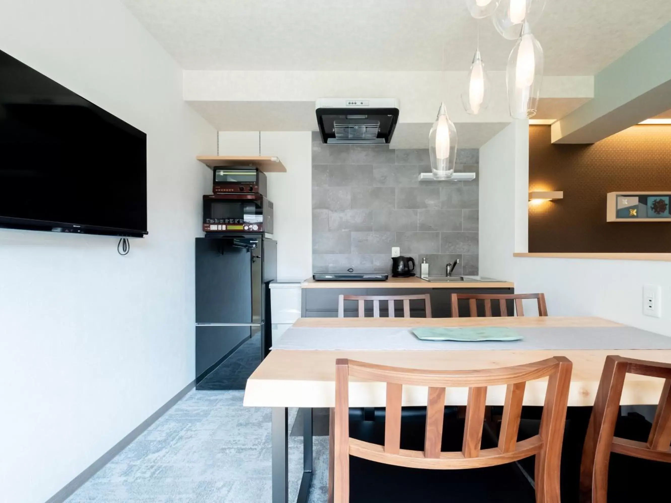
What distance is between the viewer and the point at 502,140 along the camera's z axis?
3.12 m

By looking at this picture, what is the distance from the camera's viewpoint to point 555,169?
11.5 ft

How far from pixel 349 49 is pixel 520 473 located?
8.29 feet

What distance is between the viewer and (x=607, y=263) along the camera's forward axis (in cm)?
182

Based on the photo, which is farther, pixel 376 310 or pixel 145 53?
pixel 145 53

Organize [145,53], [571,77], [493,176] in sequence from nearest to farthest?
[145,53], [571,77], [493,176]

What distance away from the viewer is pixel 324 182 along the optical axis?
144 inches

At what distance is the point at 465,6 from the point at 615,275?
5.37ft

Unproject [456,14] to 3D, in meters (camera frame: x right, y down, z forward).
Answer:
(0.70, -1.37, 2.10)

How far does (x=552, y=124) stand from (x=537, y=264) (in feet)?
5.52

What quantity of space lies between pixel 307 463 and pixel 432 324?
2.92 ft

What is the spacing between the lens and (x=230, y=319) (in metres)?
3.01

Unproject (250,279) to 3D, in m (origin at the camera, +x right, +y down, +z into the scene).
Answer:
(-0.68, 0.22, 2.96)

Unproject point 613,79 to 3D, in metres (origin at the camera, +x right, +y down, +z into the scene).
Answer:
(1.97, -1.22, 2.53)

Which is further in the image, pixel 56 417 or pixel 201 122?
pixel 201 122

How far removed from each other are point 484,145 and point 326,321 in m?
2.68

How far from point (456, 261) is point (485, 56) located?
1.70 meters

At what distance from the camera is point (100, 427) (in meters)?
1.88

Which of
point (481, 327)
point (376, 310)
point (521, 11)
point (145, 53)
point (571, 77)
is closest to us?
point (521, 11)

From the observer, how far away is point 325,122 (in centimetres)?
278

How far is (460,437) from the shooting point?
1190 millimetres

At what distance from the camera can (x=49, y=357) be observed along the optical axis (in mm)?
1574

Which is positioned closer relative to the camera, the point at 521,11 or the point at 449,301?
the point at 521,11
